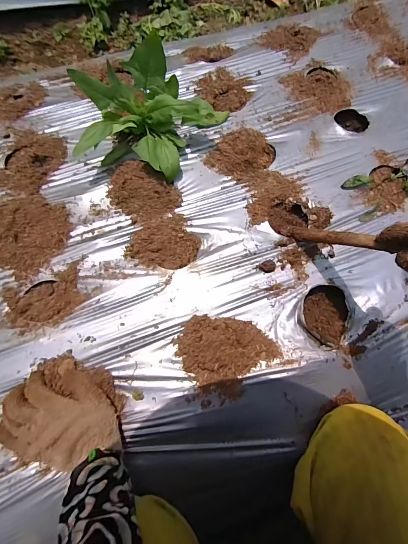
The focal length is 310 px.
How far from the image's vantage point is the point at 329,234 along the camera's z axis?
17.82 inches

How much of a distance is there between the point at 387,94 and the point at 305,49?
225 millimetres

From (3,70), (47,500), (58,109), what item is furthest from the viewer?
(3,70)

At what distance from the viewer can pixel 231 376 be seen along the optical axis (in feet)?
1.570

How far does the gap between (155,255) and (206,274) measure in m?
0.092

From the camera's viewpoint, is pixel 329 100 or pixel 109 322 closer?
pixel 109 322

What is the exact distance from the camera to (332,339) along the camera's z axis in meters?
0.485

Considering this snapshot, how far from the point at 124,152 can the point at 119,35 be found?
73.7cm

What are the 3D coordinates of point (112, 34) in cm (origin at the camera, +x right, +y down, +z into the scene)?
(-30.1, -79.9, 105.5)

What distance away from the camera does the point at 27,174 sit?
0.607 meters

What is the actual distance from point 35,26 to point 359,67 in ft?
3.385

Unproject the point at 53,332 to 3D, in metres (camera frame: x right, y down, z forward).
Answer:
(-0.221, 0.089, 0.507)

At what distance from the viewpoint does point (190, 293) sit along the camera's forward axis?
1.687 ft

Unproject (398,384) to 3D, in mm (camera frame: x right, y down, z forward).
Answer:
(332, 190, 510)

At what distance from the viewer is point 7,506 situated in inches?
17.42

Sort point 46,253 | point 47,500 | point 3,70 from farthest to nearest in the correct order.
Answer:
point 3,70, point 46,253, point 47,500

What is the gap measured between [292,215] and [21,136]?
0.554 metres

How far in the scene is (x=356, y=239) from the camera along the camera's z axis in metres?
0.404

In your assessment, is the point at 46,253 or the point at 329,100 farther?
the point at 329,100

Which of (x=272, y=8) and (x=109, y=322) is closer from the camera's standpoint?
(x=109, y=322)

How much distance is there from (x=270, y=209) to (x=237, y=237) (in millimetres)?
83

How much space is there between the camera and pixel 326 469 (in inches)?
16.89

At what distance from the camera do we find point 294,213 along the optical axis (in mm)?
582
